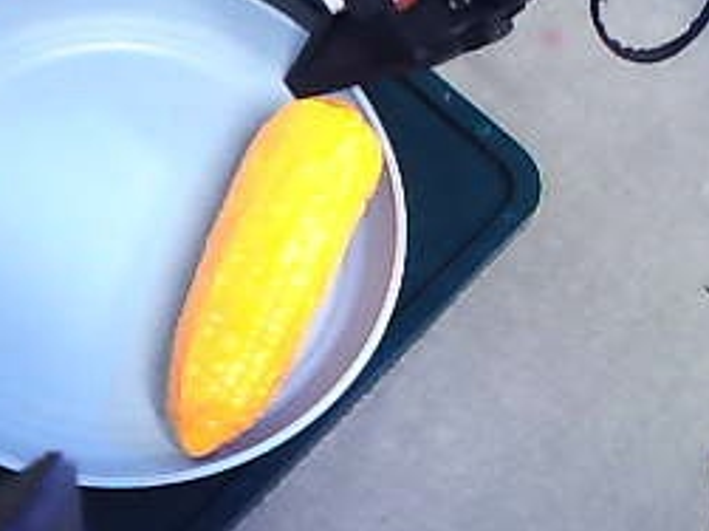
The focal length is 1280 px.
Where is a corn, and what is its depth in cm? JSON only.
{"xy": [275, 272], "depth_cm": 45.2}
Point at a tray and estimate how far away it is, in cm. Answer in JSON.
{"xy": [467, 187], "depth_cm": 53.4}
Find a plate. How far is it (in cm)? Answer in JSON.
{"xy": [18, 230], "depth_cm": 48.1}
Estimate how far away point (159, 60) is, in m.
0.530
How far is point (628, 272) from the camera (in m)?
0.533
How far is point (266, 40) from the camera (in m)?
0.529
